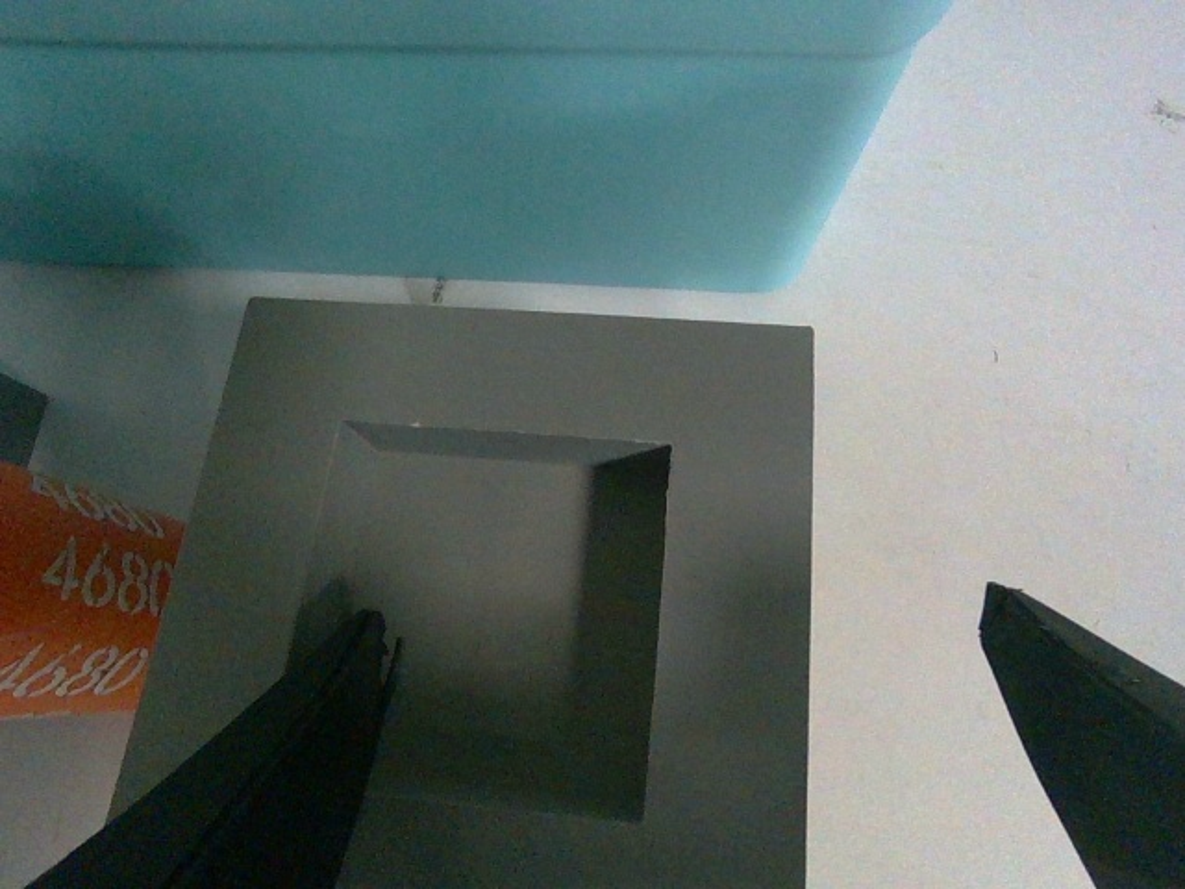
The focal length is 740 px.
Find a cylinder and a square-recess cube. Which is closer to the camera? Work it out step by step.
Cylinder: at (84, 613), depth ~ 13.0 cm
Square-recess cube: at (741, 558), depth ~ 9.9 cm
Compare the depths: 9.9 < 13.0
Closer: square-recess cube
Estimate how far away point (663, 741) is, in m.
0.09
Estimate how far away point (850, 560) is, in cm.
17.9
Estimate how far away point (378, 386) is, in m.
0.11
